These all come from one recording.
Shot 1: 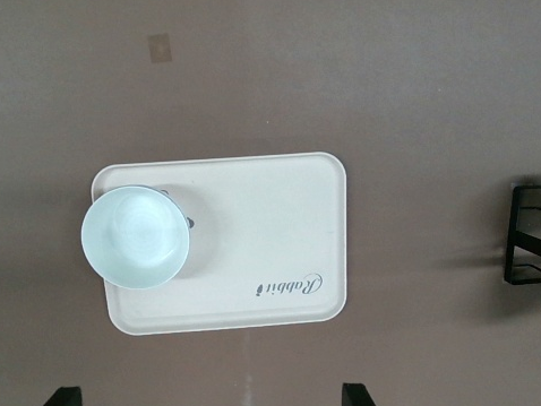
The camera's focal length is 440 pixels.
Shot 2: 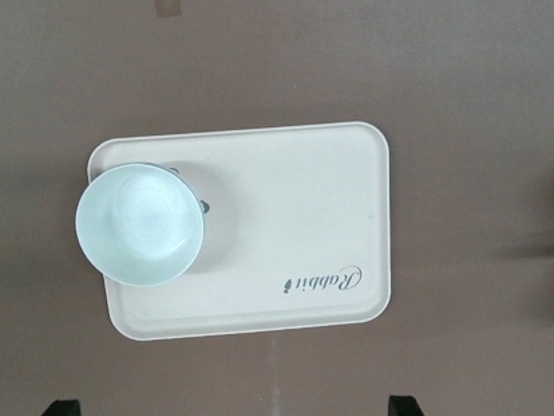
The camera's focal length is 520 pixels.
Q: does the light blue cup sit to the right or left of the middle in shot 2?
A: Left.
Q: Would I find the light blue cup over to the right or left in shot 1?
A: Left.
